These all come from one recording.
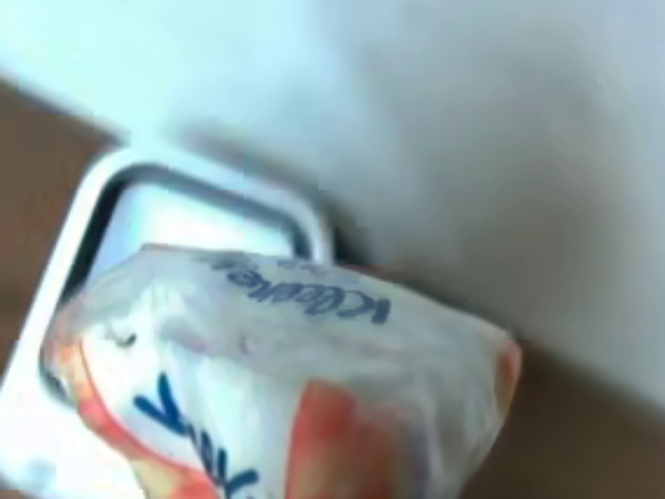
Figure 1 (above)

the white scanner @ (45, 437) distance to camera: 236mm
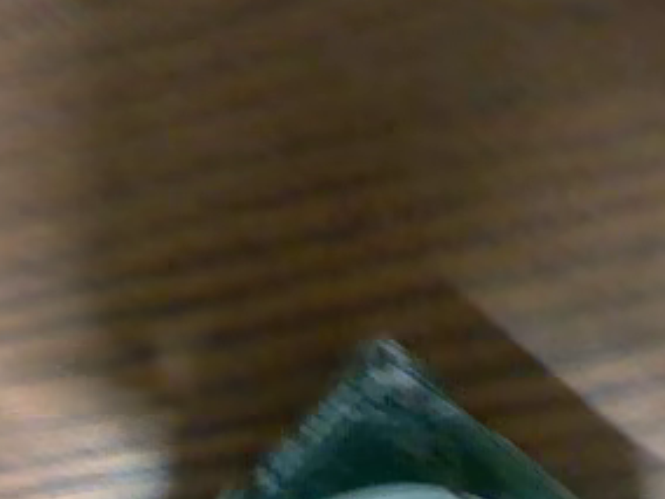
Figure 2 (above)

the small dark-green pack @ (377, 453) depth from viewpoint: 104mm
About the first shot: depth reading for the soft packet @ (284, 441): 72mm
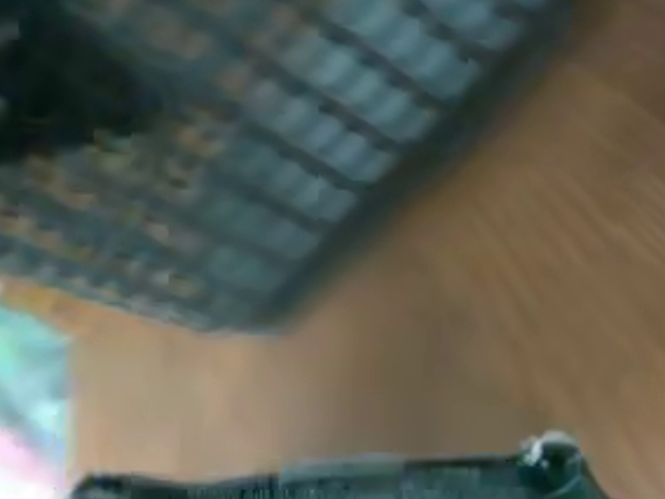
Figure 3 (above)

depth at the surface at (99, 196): 439mm
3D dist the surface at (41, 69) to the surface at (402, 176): 299mm
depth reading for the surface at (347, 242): 527mm
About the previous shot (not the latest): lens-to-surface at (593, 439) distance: 121mm
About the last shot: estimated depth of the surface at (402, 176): 502mm
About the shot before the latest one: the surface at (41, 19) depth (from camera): 115mm
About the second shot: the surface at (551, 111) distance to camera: 116mm
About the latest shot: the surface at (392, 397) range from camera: 447mm
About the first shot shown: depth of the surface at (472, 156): 278mm
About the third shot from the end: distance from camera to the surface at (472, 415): 81mm
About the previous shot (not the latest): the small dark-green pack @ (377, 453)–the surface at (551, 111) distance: 57mm
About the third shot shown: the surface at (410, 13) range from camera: 428mm
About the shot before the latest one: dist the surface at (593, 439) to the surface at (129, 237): 80mm
